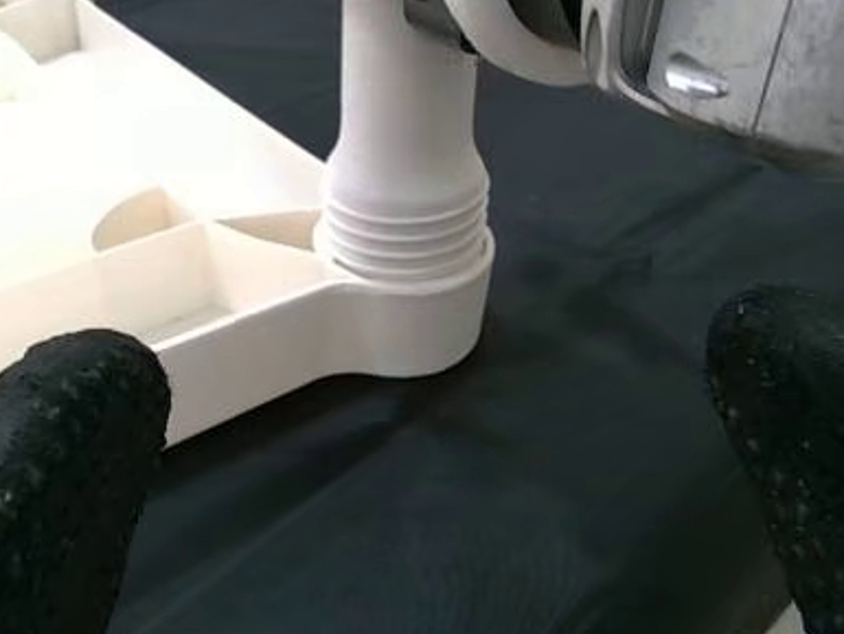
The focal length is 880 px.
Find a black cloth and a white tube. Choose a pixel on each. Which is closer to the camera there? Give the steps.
Black cloth: pixel (474, 584), depth ≈ 21.3 cm
White tube: pixel (406, 174), depth ≈ 25.1 cm
Compare the depths: 21.3 < 25.1
Answer: black cloth
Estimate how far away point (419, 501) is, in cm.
23.6
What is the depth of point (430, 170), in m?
0.251
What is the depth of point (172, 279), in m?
0.286
